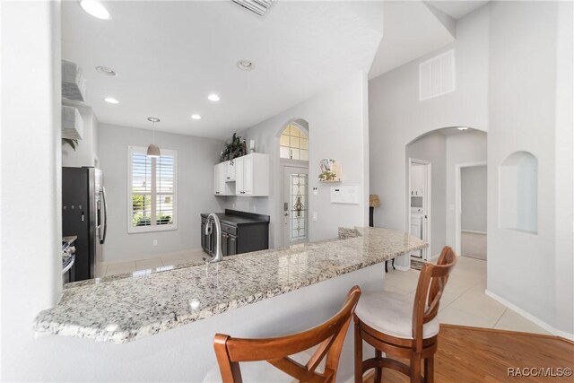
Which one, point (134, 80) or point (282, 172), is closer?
point (134, 80)

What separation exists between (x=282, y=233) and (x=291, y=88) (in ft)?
8.55

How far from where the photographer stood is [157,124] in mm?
4625

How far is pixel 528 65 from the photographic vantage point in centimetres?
274

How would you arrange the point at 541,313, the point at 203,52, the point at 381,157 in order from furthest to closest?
the point at 381,157, the point at 541,313, the point at 203,52

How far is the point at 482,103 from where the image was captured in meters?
3.23

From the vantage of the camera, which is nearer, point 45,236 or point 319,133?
point 45,236

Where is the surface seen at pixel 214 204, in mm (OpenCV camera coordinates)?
(-1837, 320, 5945)

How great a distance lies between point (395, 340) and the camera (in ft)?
3.87

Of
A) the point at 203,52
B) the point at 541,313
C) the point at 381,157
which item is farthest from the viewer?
the point at 381,157

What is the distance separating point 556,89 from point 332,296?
10.7 ft

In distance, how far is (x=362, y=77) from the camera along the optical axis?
2.52 m

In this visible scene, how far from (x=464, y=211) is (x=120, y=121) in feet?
33.8

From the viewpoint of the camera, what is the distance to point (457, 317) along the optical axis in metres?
2.74

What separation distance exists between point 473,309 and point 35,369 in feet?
12.8

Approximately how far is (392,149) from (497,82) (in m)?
1.64

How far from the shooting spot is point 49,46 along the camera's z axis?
0.75m

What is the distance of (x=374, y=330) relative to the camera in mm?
1242

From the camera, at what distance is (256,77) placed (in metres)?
2.66

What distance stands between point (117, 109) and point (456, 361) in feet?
17.4

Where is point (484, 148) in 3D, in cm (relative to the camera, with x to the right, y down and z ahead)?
(405, -88, 479)

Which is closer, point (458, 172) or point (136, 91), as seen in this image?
point (136, 91)

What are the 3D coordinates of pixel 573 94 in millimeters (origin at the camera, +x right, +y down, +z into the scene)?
(2865, -969, 2336)
